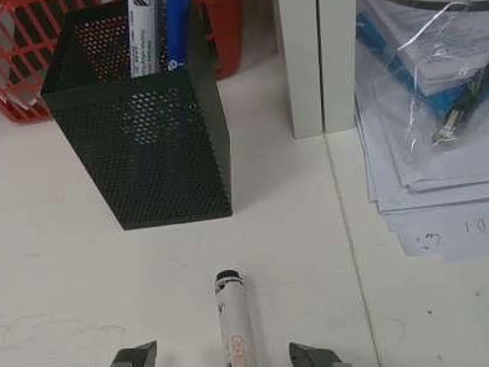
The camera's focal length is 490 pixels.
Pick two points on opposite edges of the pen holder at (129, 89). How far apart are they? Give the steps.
True size ≈ 12.5 cm
Edges: (111, 4), (159, 224)
Size in the image = √((159 - 111)² + (224 - 4)²) = 225 px
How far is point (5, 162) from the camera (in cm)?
37.9
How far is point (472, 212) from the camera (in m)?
0.259
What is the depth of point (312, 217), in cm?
28.4
